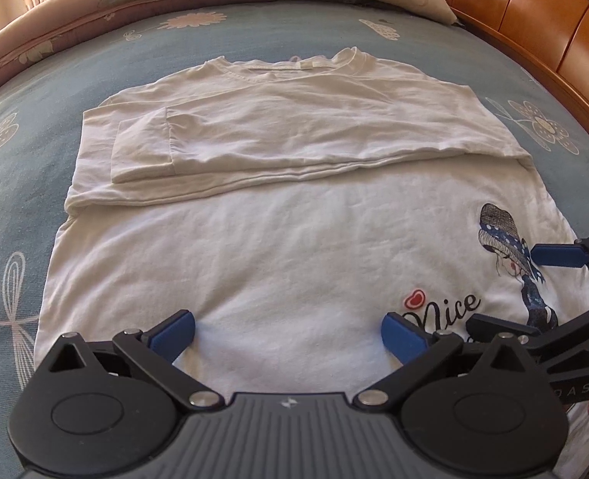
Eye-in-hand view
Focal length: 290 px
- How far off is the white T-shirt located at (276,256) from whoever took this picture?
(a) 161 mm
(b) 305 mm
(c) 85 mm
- a
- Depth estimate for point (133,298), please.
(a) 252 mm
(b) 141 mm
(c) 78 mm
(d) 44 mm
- b
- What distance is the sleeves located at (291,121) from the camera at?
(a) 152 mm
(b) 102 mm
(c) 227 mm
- c
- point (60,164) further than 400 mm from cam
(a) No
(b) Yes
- a
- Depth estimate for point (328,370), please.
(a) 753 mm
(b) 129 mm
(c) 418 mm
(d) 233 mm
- b
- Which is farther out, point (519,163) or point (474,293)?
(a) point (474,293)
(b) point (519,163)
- b
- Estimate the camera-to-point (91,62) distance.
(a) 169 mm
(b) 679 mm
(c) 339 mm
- c
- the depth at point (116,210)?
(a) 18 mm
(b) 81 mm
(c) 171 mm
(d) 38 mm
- c
